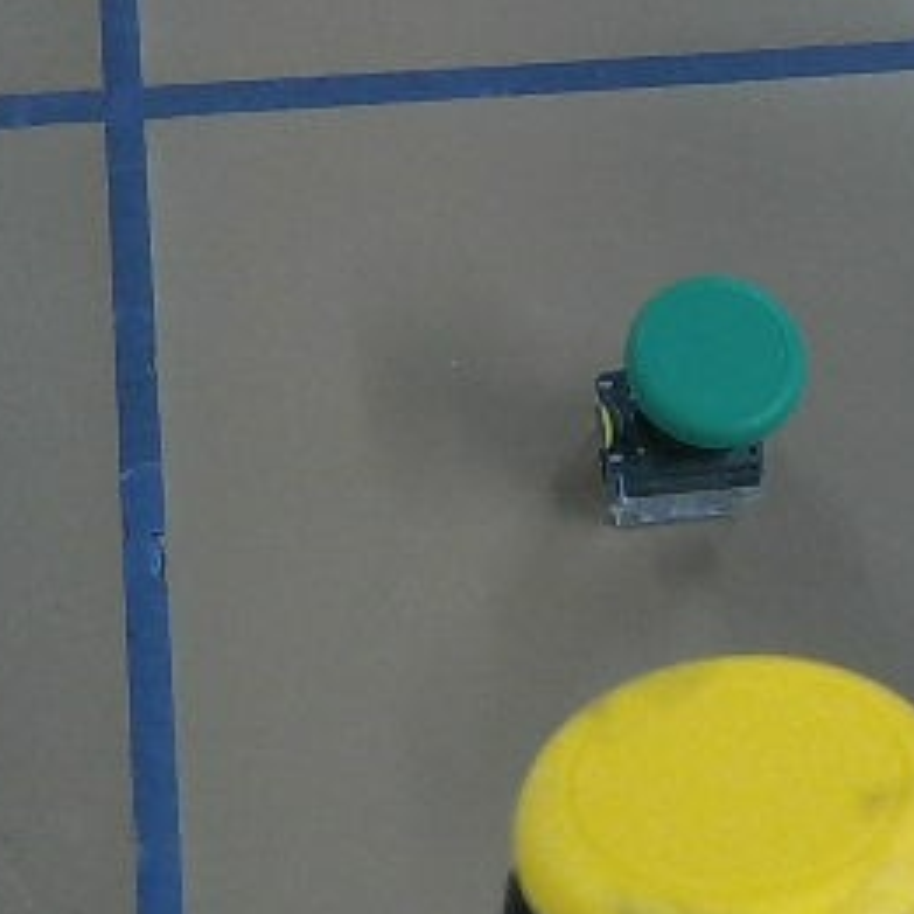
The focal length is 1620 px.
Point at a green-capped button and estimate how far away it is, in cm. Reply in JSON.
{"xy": [716, 351], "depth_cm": 34.2}
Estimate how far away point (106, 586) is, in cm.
38.8
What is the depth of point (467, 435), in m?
0.411
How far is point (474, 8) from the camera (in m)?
0.456
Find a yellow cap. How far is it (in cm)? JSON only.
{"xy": [747, 824], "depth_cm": 14.4}
